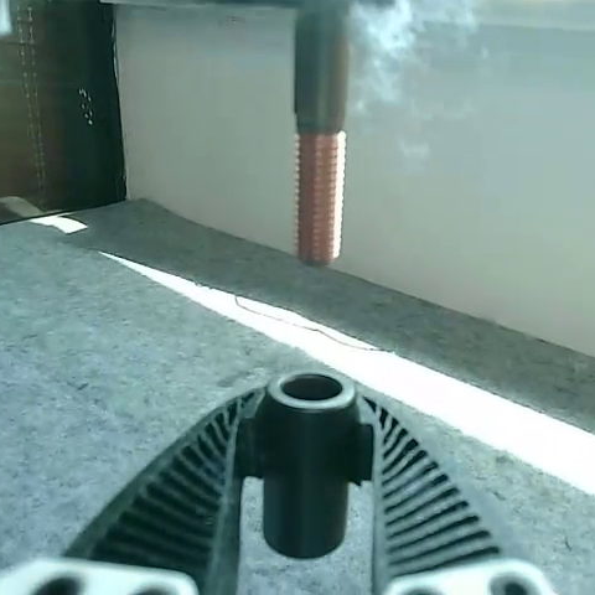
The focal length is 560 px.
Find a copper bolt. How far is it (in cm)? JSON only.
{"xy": [320, 151], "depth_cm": 10.4}
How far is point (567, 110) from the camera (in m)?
0.421
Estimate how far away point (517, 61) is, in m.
0.430
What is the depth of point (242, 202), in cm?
65.2
